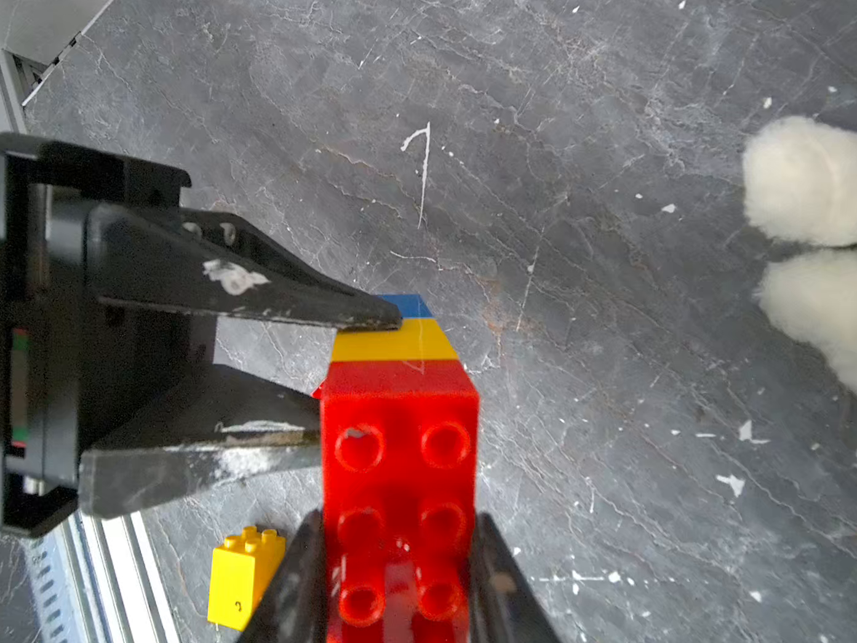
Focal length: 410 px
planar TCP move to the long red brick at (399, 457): Left: 0.2 cm / up: 2.7 cm.
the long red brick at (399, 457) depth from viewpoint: 7.9 cm.
